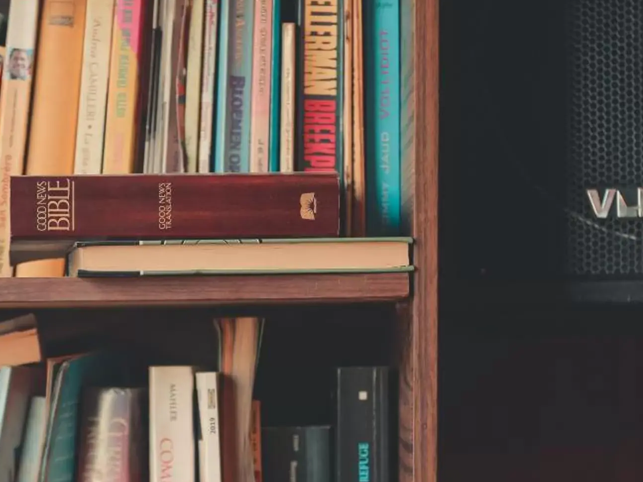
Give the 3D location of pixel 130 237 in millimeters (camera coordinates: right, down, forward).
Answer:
(-160, -3, 940)

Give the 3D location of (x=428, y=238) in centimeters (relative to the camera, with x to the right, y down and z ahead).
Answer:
(9, 0, 95)

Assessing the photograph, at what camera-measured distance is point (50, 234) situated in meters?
0.94

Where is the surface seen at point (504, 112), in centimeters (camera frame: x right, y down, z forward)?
(16, -11, 99)

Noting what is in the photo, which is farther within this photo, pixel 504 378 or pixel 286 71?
pixel 504 378

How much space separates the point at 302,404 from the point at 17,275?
340 mm

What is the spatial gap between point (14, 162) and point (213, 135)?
0.19 m

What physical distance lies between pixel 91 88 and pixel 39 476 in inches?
14.0

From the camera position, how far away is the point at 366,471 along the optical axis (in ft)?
3.32

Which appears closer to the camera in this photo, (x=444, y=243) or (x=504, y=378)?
(x=444, y=243)

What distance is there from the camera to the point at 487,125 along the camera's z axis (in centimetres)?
100

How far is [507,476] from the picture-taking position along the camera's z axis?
1.26 meters

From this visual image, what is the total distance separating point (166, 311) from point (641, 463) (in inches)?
21.5

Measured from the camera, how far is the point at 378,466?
1.01m

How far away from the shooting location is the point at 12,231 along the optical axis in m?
0.94

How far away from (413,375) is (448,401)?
0.32 m

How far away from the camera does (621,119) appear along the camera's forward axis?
99cm

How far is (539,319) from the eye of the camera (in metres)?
1.22

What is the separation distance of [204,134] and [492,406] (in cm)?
47

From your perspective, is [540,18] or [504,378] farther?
[504,378]

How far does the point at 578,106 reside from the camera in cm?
99
